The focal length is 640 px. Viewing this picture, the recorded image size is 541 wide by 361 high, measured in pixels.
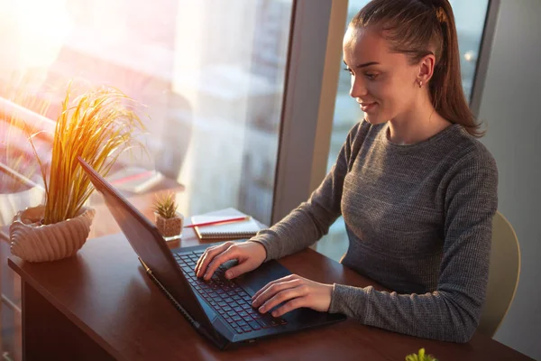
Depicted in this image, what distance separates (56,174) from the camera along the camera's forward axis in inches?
58.8

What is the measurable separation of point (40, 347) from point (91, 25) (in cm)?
88

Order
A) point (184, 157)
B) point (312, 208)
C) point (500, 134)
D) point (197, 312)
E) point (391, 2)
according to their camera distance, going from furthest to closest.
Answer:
1. point (500, 134)
2. point (184, 157)
3. point (312, 208)
4. point (391, 2)
5. point (197, 312)

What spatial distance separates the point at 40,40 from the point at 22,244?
61 centimetres

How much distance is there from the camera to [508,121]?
2547 millimetres

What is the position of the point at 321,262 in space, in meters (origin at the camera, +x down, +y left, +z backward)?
(0.21, -0.13, -1.62)

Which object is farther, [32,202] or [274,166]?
[274,166]

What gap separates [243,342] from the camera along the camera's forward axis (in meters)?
1.18

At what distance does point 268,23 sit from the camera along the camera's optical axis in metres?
2.25

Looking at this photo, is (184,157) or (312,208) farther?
(184,157)

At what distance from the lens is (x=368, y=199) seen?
5.24 ft

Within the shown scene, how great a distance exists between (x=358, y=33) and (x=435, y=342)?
2.25ft

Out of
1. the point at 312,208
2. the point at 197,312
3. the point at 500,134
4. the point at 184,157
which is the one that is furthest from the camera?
the point at 500,134

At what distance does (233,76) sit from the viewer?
7.39 feet

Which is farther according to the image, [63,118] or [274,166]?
[274,166]

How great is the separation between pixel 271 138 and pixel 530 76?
1.01 metres

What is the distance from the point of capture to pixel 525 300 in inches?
98.6

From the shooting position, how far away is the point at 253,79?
231cm

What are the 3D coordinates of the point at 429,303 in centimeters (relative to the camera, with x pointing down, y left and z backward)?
(25, -32, -130)

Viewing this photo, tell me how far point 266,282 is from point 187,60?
94 centimetres

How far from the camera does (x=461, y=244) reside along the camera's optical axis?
1326mm

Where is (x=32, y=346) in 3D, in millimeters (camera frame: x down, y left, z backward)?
(394, 566, -1518)

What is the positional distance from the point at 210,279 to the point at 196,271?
0.14 feet
